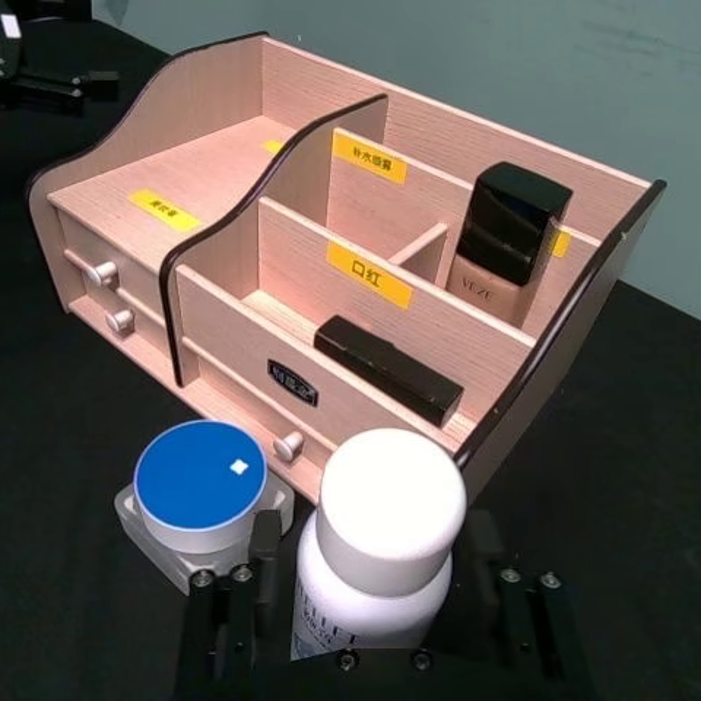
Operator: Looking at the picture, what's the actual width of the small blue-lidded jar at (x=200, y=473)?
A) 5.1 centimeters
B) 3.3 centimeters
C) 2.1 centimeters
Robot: A
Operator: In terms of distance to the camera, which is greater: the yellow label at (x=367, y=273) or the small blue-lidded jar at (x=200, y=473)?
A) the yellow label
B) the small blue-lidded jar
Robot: A
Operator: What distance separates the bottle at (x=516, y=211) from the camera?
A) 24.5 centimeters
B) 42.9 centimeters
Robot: A
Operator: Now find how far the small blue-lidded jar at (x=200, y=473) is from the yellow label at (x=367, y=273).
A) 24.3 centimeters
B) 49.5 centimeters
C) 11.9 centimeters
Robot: C
